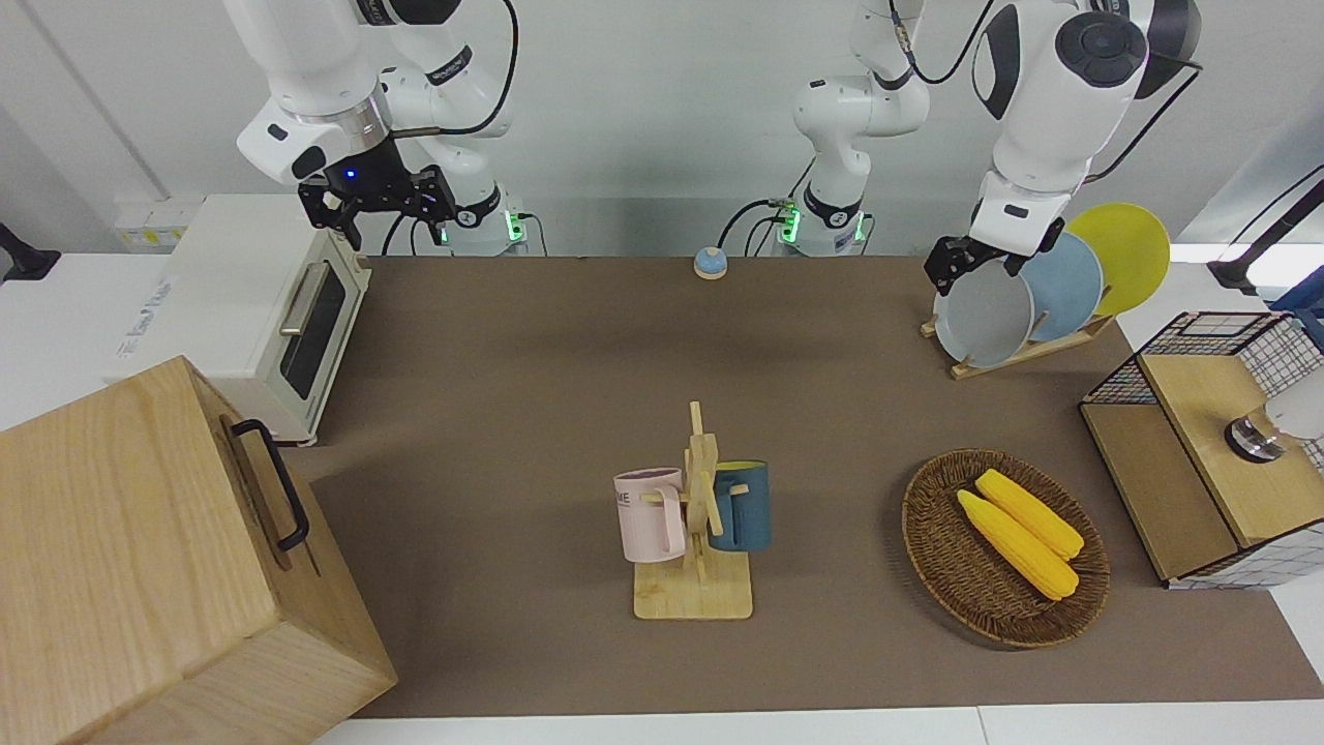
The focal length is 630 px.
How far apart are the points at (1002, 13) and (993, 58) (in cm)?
4.5
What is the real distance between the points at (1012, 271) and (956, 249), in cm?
13.7
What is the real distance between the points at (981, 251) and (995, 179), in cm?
12.0
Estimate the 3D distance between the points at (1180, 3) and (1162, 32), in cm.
2.6
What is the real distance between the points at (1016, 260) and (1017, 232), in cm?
19.7
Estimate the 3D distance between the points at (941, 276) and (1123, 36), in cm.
29.9
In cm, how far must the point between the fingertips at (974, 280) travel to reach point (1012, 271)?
4.5
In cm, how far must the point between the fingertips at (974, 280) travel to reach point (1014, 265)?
4.8
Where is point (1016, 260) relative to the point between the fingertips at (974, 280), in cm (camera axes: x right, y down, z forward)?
3.8, -2.2, -2.8
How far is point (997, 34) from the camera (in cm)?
59.5
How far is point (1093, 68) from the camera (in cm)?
51.0
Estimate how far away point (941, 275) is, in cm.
76.1
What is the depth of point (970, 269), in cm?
75.5
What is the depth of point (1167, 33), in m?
0.563
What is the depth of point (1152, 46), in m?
0.569
